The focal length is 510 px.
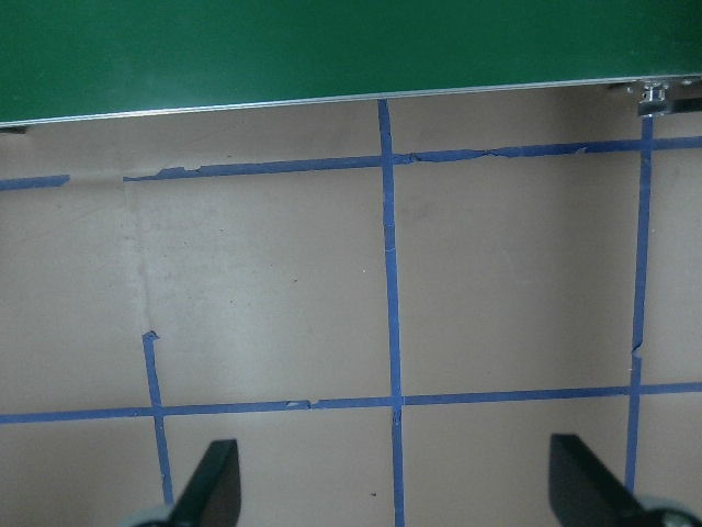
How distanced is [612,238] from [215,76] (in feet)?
1.26

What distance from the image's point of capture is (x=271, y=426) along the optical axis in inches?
20.61

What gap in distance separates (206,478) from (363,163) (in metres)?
0.38

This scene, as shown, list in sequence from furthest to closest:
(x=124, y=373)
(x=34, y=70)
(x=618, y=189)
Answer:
(x=124, y=373) > (x=618, y=189) > (x=34, y=70)

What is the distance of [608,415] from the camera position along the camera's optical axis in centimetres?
51.4

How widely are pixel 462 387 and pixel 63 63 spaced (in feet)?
1.49

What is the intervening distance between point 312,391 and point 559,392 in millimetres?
250

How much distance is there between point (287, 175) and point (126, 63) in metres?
0.16

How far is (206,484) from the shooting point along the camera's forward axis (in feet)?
0.39

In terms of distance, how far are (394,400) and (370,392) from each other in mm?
26

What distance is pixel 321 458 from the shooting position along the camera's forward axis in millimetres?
529

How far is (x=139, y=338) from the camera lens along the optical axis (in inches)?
20.05

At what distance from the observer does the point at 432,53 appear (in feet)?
1.27

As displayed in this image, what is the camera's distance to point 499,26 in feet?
1.26

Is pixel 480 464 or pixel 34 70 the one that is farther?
pixel 480 464

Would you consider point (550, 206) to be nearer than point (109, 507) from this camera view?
Yes

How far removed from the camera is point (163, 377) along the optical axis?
20.32 inches

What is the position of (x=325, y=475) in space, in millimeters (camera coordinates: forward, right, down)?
(532, -32, 224)

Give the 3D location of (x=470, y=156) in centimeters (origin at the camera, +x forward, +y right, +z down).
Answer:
(47.0, 10.6, -9.8)

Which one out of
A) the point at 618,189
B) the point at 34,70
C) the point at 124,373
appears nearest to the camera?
the point at 34,70

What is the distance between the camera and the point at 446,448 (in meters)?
0.52

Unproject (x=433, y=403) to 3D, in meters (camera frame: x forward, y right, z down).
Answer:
(0.515, 0.079, 0.143)

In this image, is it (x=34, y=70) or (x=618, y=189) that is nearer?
(x=34, y=70)
